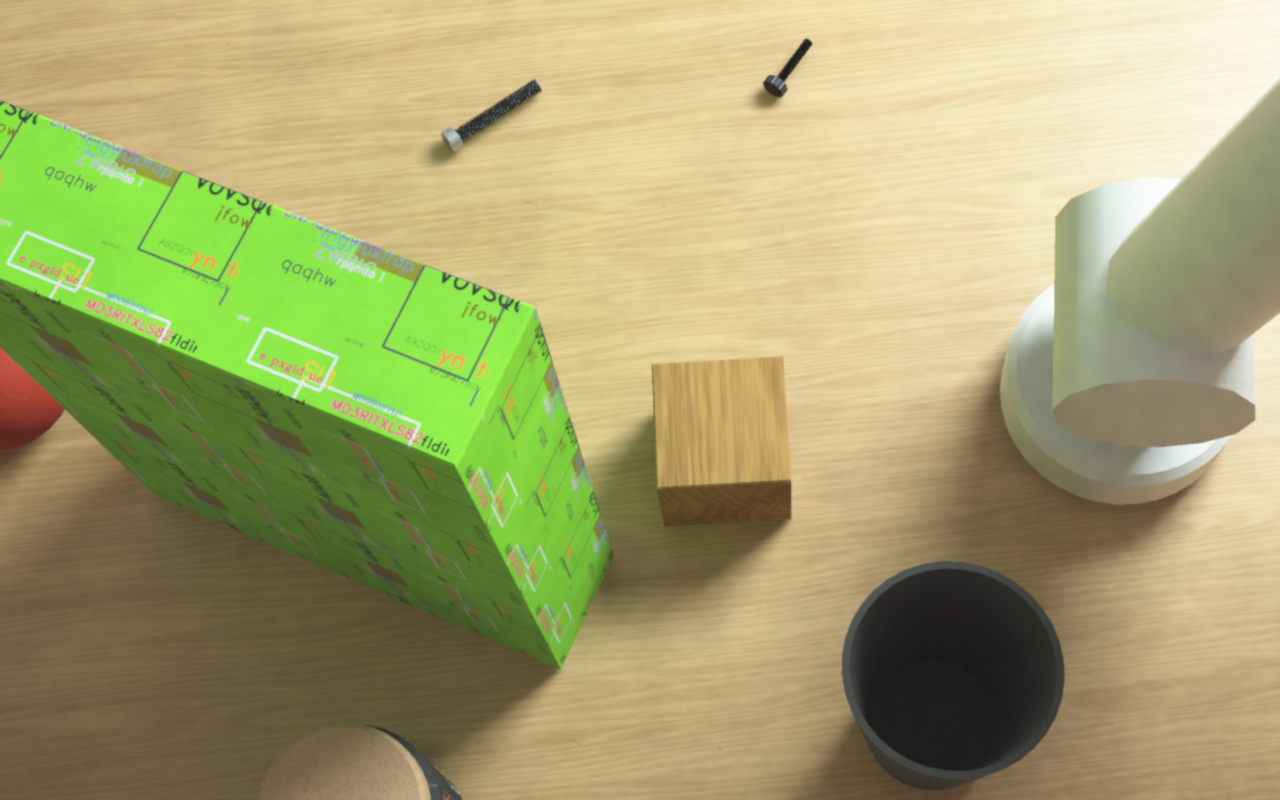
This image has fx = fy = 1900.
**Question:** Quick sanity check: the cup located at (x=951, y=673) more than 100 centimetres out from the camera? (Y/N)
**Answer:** N

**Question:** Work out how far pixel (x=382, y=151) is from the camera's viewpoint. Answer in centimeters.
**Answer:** 94.0

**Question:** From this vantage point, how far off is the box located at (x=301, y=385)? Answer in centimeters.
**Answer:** 58.7

